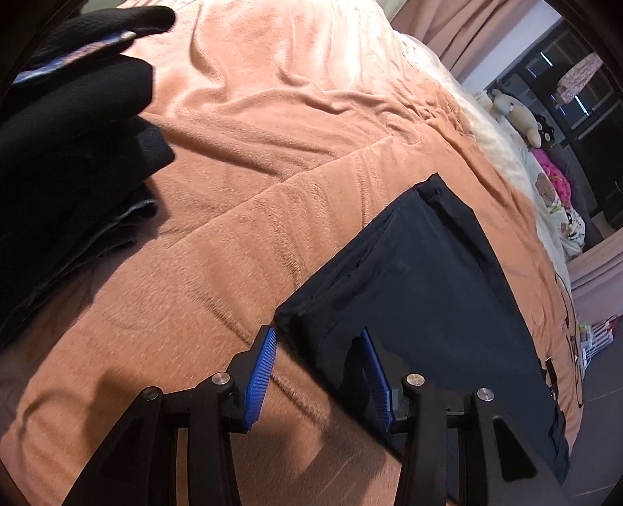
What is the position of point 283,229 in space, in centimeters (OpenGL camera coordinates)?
(-1.7, 1.4, -14.3)

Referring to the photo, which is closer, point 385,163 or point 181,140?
point 181,140

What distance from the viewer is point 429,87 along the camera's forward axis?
479 mm

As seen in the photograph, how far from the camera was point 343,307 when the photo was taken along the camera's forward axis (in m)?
0.132

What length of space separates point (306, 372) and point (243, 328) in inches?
1.43

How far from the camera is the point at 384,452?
96 millimetres

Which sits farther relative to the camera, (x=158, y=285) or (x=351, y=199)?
(x=351, y=199)

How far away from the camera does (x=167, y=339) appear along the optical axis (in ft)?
0.292

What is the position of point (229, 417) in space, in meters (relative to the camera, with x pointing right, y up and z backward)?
(-0.025, -0.049, -0.058)

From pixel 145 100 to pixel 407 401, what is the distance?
136mm

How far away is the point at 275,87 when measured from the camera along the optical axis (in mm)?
224

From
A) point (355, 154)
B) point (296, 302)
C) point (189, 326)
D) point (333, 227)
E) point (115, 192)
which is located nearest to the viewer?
point (115, 192)

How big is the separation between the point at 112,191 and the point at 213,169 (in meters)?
0.080

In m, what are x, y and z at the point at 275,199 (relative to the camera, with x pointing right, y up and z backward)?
(-0.023, 0.034, -0.153)

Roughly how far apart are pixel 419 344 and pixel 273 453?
0.113 meters

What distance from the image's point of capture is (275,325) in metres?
0.113

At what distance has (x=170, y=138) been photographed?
5.29 inches

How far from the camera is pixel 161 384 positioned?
7.8cm

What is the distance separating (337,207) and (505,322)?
21.3cm

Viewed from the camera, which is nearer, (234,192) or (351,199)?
(234,192)

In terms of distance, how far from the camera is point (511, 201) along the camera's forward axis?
17.36 inches

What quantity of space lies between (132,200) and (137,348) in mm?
65

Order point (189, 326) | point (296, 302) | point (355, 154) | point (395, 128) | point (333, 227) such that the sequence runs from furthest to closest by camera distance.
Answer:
1. point (395, 128)
2. point (355, 154)
3. point (333, 227)
4. point (296, 302)
5. point (189, 326)
